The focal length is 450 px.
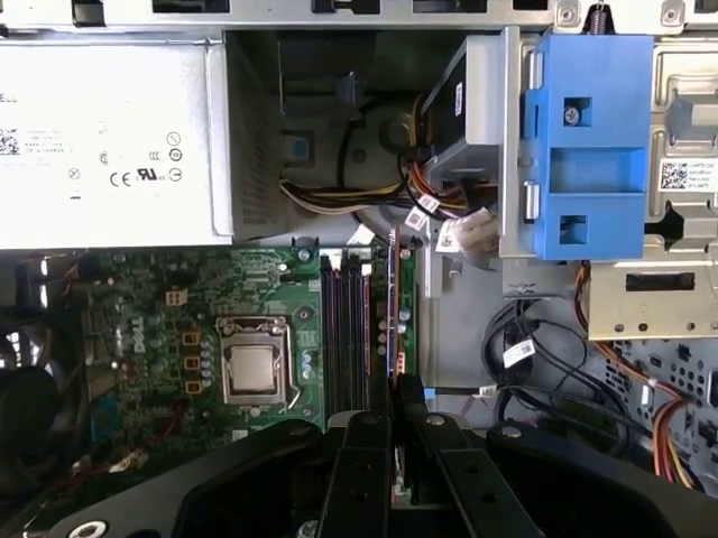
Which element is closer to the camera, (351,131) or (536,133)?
(536,133)

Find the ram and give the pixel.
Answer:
(393, 325)

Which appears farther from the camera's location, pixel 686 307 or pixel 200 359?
pixel 200 359

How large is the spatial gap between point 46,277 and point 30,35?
0.520 feet

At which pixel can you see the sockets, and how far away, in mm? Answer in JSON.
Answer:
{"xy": [346, 325], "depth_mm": 317}

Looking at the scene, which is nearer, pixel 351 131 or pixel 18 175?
pixel 18 175

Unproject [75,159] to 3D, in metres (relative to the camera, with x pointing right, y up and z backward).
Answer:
(-0.110, 0.044, -0.170)

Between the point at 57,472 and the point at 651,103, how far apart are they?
1.125 ft

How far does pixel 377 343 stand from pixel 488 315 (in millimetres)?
93

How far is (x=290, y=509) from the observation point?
0.104 metres

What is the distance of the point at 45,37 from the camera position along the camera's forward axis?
16.3 cm

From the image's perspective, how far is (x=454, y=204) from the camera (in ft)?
0.975

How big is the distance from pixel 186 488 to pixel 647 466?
297mm

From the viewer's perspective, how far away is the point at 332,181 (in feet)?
1.056

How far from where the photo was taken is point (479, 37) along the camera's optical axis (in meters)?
0.167

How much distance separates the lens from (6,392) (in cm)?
21.3

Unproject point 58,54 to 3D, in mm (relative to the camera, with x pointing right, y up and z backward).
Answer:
(-113, 83, -165)

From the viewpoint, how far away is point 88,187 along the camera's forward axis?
0.561ft

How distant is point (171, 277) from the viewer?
0.318 meters
